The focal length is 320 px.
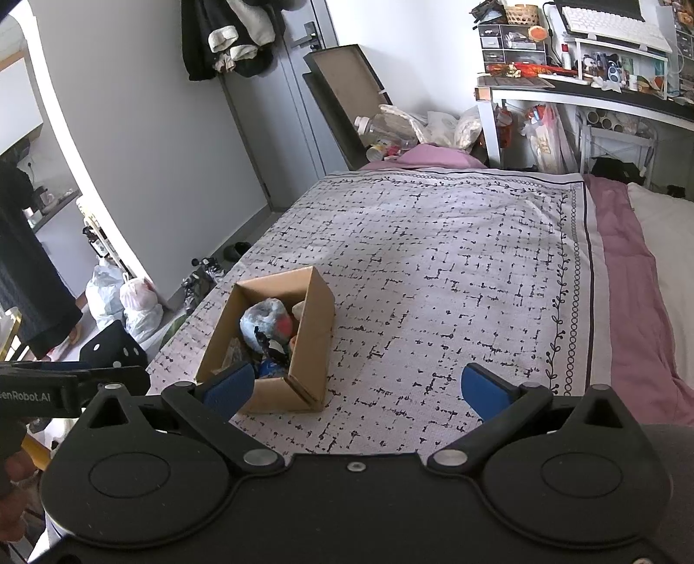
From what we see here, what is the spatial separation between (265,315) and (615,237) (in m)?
0.646

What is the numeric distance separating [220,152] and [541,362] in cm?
180.8

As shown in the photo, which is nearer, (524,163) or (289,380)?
(289,380)

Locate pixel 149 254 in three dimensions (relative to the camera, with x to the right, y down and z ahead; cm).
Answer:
(-100.6, -15.2, 134.7)

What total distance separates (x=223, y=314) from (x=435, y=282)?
341 millimetres

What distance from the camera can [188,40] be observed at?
106.0 centimetres

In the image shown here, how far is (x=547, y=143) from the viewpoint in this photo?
0.881 m

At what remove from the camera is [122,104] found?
100.7 cm

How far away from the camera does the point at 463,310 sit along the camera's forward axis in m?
0.456

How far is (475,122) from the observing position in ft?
2.832

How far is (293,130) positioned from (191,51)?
2.329ft

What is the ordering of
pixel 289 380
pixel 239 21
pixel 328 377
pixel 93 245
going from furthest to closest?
pixel 93 245
pixel 239 21
pixel 328 377
pixel 289 380

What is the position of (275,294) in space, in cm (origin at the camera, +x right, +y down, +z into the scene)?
(-13.3, 1.4, 52.6)

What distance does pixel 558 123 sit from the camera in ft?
2.743

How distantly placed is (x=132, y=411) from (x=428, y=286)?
48.3cm

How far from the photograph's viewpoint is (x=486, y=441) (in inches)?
2.36

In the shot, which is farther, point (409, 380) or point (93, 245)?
point (93, 245)

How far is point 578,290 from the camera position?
1.391ft

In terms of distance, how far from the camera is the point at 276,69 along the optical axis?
1312 millimetres

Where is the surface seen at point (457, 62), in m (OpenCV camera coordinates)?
(0.384, -0.843, 0.967)

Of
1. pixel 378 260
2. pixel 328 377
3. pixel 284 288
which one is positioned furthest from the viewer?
pixel 378 260

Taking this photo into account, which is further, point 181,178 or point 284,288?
point 181,178

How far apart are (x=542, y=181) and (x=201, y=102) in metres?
1.652
